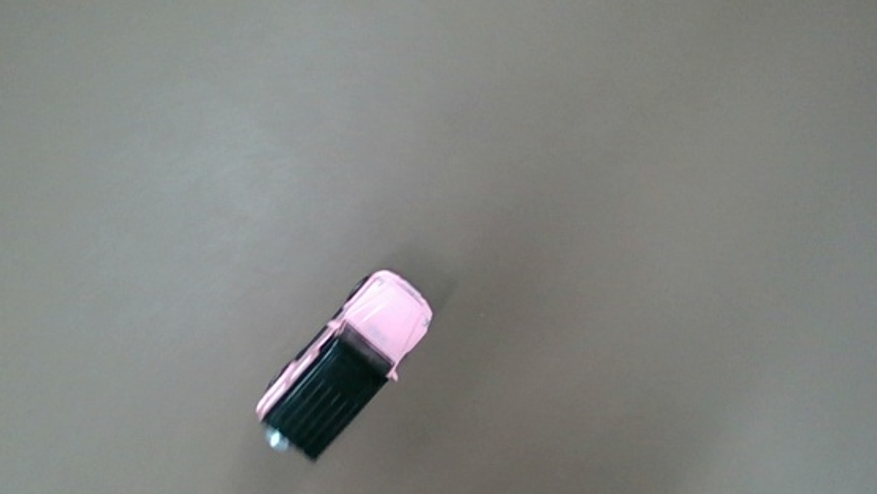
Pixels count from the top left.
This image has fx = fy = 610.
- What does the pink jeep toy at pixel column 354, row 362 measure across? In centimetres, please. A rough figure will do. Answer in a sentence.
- The real width of the pink jeep toy at pixel column 354, row 362 is roughly 5 cm.
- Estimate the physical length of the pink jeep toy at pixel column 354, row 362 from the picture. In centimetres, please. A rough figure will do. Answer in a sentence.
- The real-world length of the pink jeep toy at pixel column 354, row 362 comes to approximately 14 cm.
